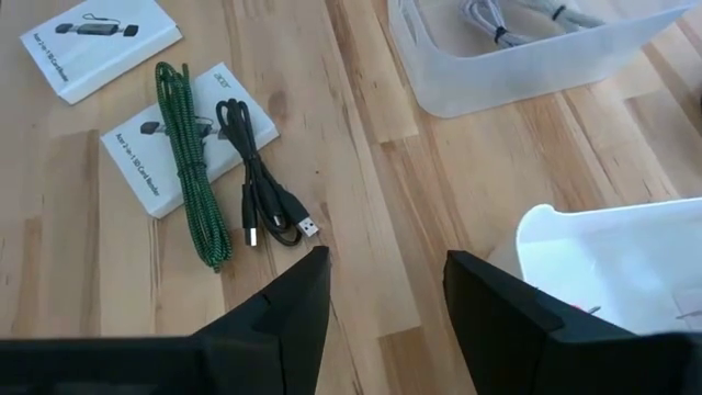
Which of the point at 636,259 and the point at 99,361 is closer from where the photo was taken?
the point at 99,361

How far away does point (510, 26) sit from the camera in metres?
0.330

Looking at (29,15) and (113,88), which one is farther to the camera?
(29,15)

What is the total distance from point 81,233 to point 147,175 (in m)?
0.068

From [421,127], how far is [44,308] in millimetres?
312

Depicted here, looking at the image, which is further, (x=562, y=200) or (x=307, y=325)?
(x=562, y=200)

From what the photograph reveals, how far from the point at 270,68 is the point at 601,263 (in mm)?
309

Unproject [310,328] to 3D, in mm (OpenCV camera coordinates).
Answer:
(-11, 28, 78)

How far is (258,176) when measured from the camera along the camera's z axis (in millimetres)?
255

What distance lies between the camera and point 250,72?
31.7 centimetres

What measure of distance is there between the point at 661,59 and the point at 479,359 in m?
0.374

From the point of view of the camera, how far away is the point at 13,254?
10.42 inches

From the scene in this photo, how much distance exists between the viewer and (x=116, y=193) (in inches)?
11.01

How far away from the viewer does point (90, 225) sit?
0.271m

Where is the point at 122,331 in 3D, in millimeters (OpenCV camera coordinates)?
(-164, 91, 244)

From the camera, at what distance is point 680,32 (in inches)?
12.75

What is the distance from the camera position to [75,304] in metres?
0.251
